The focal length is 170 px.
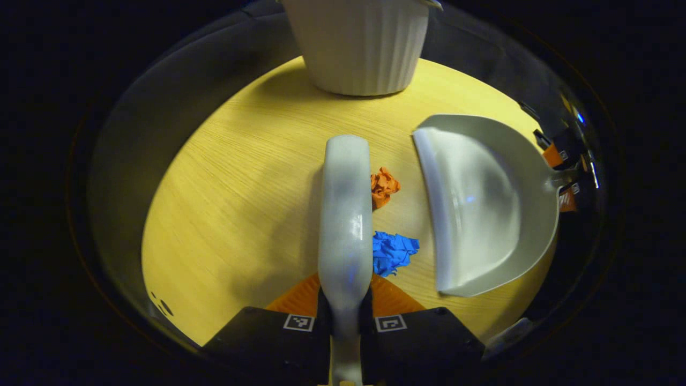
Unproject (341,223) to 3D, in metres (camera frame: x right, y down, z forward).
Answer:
(-0.001, 0.021, 0.115)

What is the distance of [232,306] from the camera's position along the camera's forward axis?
0.126 metres

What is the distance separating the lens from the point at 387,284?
0.373 ft

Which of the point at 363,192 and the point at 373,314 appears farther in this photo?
the point at 363,192

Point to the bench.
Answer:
[241, 187]

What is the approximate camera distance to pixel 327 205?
123mm

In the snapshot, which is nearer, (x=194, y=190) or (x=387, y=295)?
(x=387, y=295)

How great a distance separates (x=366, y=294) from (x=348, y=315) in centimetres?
2.2

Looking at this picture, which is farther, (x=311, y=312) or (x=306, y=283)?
(x=306, y=283)

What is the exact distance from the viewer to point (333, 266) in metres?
0.103

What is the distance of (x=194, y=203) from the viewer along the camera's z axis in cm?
15.4

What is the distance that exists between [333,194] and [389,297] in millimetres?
94

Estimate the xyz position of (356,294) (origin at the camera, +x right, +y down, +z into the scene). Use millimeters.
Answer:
(9, 74, 97)

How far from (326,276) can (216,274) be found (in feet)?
0.459

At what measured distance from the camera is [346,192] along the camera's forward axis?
124mm

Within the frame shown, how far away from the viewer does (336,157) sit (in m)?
0.134

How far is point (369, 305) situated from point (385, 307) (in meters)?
0.010

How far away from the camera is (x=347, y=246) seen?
0.108m
